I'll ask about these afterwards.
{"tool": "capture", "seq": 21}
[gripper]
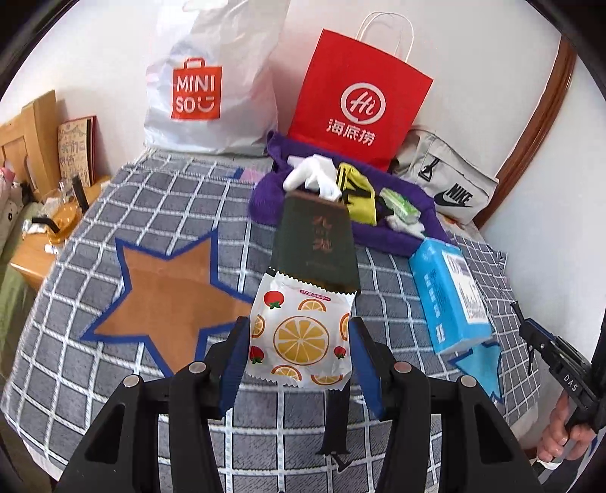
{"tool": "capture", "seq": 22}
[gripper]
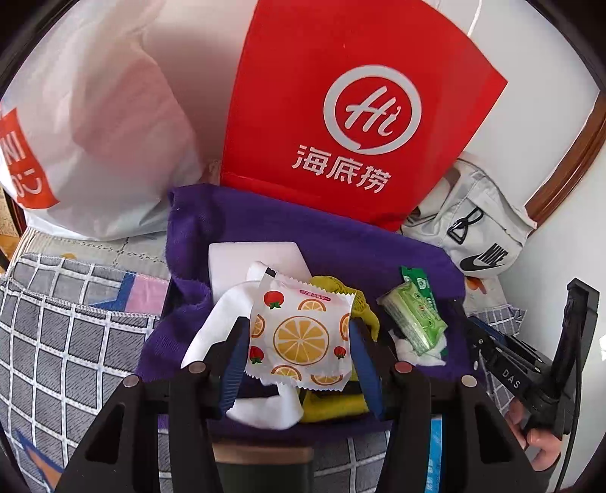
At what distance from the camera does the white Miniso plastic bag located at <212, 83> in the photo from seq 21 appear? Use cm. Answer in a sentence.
Looking through the camera, the white Miniso plastic bag located at <212, 83> in the photo from seq 21 is about 23.7 cm away.

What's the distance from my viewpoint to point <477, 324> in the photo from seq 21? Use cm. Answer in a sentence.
The estimated depth of point <477, 324> in the photo from seq 21 from the camera is 22.8 cm.

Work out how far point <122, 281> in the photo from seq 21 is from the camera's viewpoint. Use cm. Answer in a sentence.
The photo places point <122, 281> in the photo from seq 21 at a depth of 18.8 cm.

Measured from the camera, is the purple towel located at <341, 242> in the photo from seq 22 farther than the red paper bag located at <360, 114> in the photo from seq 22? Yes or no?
yes

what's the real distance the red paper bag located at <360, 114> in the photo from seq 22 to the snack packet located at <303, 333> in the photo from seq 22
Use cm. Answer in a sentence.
The snack packet located at <303, 333> in the photo from seq 22 lies at a distance from the red paper bag located at <360, 114> in the photo from seq 22 of about 16.8 cm.

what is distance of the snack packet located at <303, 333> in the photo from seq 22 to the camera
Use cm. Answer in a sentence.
The photo places the snack packet located at <303, 333> in the photo from seq 22 at a depth of 11.9 cm.

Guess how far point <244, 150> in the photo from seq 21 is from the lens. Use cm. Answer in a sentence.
From the lens, point <244, 150> in the photo from seq 21 is about 36.5 cm away.

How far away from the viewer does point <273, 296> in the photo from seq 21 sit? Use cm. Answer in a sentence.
The depth of point <273, 296> in the photo from seq 21 is 13.1 cm.

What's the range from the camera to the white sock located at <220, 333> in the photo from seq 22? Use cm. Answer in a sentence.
The z-distance from the camera to the white sock located at <220, 333> in the photo from seq 22 is 12.8 cm.

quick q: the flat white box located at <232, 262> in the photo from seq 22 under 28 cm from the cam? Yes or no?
yes

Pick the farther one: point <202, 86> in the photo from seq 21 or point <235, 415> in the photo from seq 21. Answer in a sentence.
Comparing point <202, 86> in the photo from seq 21 with point <235, 415> in the photo from seq 21, the object at greater depth is point <202, 86> in the photo from seq 21.

